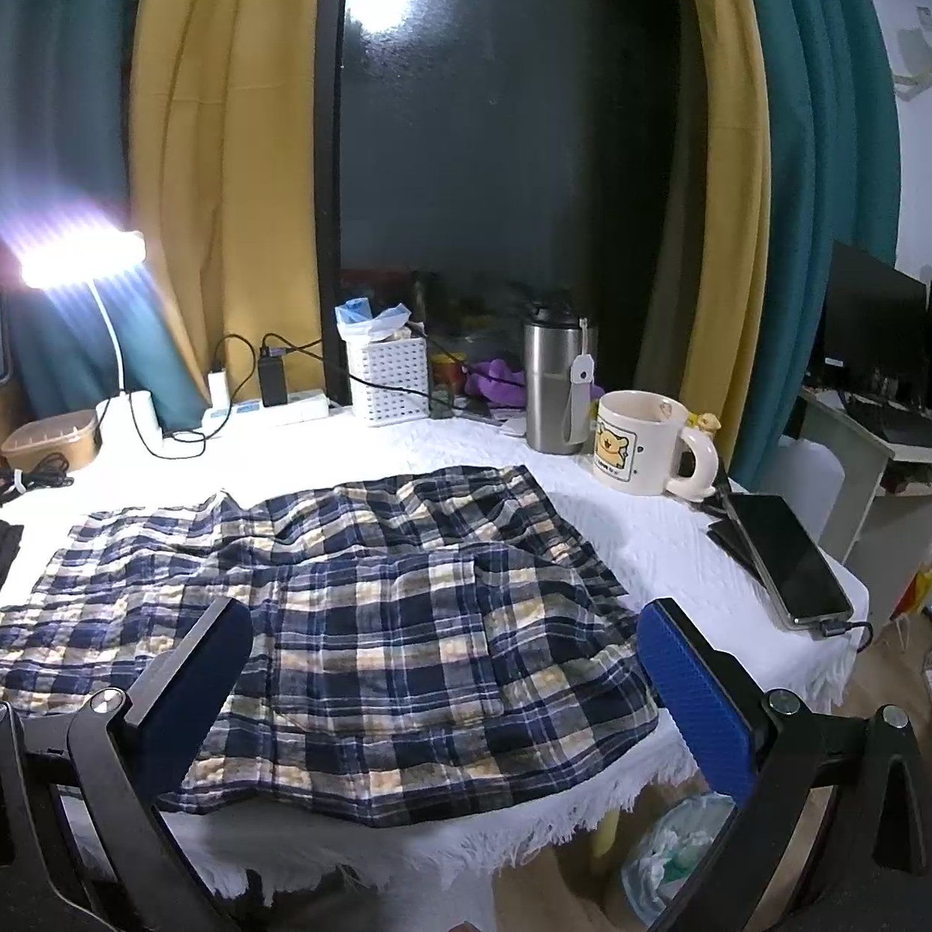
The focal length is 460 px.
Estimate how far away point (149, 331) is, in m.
0.513
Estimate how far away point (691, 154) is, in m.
0.576
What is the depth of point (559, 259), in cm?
71.9
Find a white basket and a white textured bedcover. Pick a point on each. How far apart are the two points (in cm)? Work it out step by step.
White basket: at (393, 361), depth ≈ 59.0 cm
White textured bedcover: at (655, 544), depth ≈ 37.1 cm
Difference across the image ≈ 32.6 cm
Depth difference = 59.0 − 37.1 = 21.9 cm
Total distance = √(difference across the image² + depth difference²) = √(32.6² + 21.9²) = 39.3 cm
